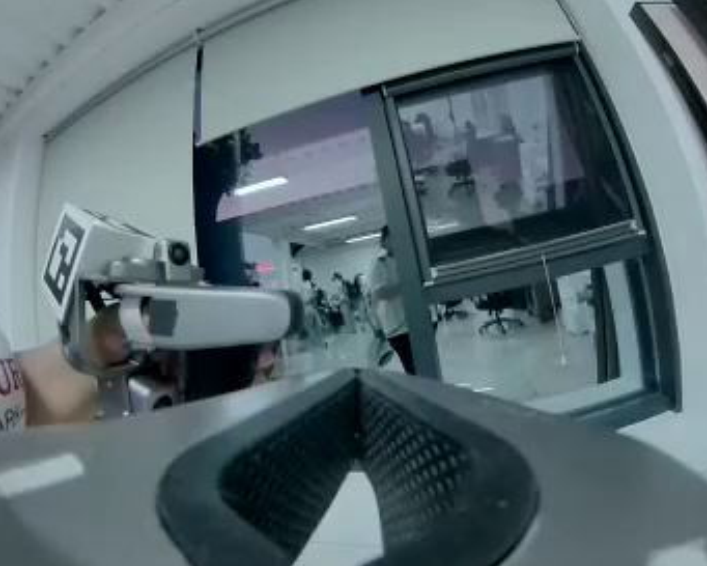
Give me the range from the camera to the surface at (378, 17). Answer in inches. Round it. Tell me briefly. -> Roughly 39 in from the viewpoint.
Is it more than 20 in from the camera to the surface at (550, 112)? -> yes
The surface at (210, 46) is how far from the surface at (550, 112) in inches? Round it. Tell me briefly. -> I get 63 in.
